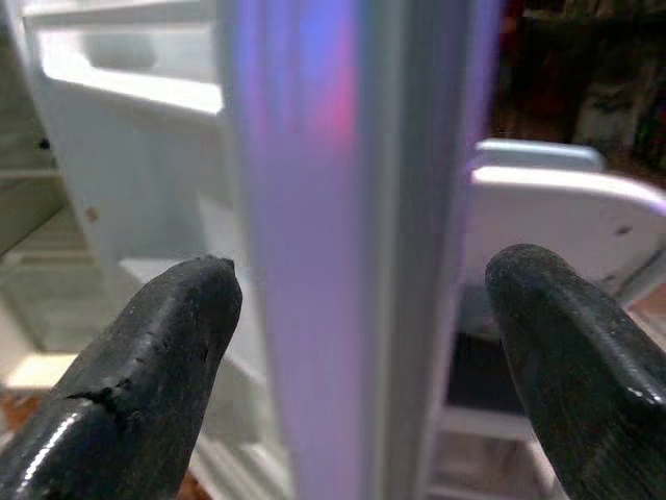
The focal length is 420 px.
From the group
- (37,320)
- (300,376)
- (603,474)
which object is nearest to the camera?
(603,474)

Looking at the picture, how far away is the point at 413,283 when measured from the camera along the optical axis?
180 mm

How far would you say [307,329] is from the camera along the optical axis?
0.619 ft

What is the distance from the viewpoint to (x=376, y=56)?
138 millimetres

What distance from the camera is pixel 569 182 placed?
320 mm

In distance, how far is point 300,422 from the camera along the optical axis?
0.22 m

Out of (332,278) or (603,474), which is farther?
(332,278)

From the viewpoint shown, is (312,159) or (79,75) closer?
(312,159)

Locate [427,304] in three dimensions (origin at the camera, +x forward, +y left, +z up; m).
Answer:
(0.187, -0.043, -0.027)

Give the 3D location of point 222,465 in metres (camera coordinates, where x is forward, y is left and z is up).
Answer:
(0.560, 0.149, -0.297)

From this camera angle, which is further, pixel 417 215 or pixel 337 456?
pixel 337 456

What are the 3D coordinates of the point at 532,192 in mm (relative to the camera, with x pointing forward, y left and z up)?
(325, -157, 41)

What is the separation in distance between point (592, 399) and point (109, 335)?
0.245 ft

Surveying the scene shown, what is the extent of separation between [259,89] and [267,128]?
13mm

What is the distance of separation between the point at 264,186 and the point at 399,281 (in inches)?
2.77

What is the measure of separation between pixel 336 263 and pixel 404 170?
0.05 meters

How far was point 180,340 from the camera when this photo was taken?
0.227ft

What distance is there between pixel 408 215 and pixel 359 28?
0.223 feet

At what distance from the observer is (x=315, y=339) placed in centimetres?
19.2

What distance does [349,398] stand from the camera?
21.4 cm

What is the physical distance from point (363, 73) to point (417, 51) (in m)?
0.02

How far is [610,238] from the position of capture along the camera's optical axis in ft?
1.19

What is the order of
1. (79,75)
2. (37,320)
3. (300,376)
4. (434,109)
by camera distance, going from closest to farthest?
(434,109), (300,376), (79,75), (37,320)
